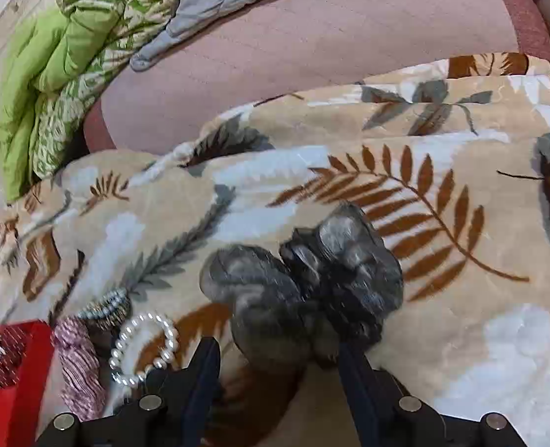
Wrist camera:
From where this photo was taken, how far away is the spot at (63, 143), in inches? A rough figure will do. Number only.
18
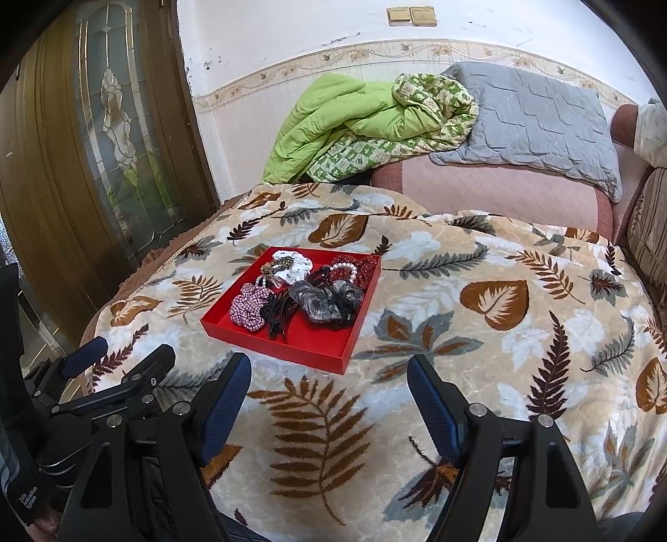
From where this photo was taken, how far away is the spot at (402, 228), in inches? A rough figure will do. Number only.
22
